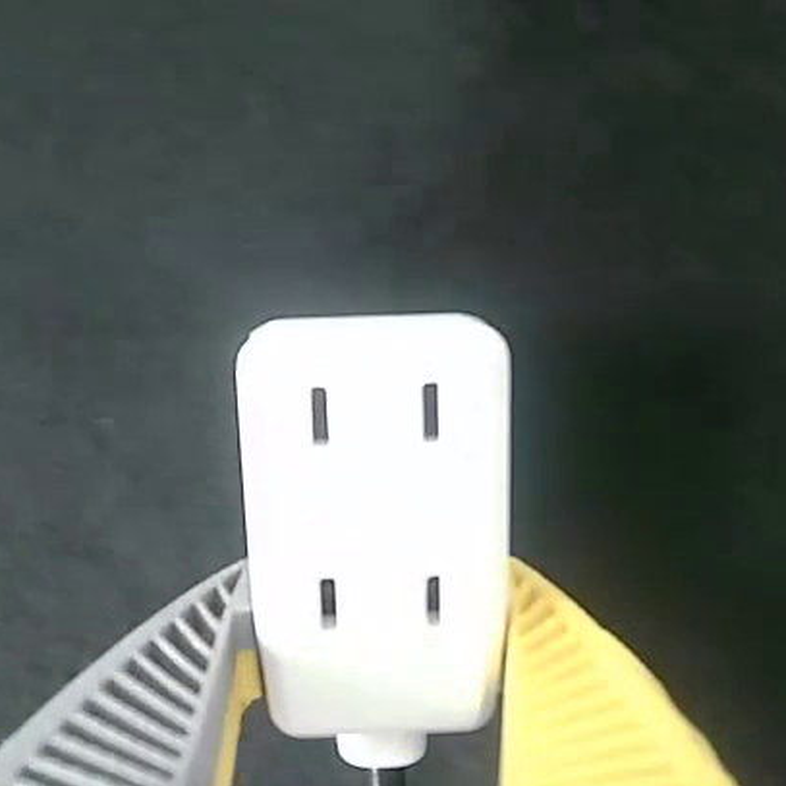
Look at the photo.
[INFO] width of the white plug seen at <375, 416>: 3.2 cm
